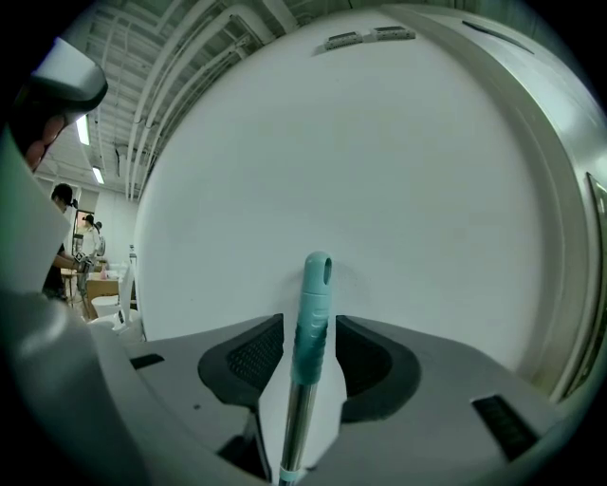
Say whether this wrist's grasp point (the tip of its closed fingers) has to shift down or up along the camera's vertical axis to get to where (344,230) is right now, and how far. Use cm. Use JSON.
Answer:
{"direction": "up", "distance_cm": 6.4}

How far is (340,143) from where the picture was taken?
122 millimetres

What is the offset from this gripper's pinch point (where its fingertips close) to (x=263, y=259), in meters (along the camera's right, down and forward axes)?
(-0.037, -0.036, 0.042)

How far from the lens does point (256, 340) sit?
6.8 centimetres

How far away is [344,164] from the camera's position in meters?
0.118

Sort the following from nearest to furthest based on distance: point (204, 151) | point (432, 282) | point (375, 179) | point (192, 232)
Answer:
1. point (432, 282)
2. point (375, 179)
3. point (192, 232)
4. point (204, 151)

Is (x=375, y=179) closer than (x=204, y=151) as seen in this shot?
Yes

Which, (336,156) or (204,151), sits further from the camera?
(204,151)

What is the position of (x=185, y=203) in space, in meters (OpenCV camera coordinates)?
(-0.298, -0.100, 0.289)

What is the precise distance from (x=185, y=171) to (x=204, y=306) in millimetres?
423

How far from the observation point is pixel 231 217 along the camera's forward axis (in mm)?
183

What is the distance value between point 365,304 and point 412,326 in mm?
39

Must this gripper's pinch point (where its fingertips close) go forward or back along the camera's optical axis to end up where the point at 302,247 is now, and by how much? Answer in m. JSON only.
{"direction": "forward", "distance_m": 0.023}

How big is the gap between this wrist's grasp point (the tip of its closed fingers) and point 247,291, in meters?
0.075

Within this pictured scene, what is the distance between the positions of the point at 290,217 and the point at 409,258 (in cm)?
10.8

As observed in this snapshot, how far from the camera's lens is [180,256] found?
26.4 centimetres

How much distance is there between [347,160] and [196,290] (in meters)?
0.297

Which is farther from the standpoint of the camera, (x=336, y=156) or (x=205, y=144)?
(x=205, y=144)

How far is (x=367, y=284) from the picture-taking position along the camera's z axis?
0.329 feet

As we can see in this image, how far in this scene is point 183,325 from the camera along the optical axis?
236mm

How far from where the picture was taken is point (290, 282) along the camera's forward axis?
12.9 centimetres

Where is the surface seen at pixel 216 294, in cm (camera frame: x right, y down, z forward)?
(-12.7, 7.4, 18.1)

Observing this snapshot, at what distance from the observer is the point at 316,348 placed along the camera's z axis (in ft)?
0.304

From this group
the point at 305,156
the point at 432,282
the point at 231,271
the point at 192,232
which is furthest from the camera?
the point at 192,232

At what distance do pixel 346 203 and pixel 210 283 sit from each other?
21.8 cm

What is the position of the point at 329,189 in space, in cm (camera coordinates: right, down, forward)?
(2.2, -4.9, 12.3)

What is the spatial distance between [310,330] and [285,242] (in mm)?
81
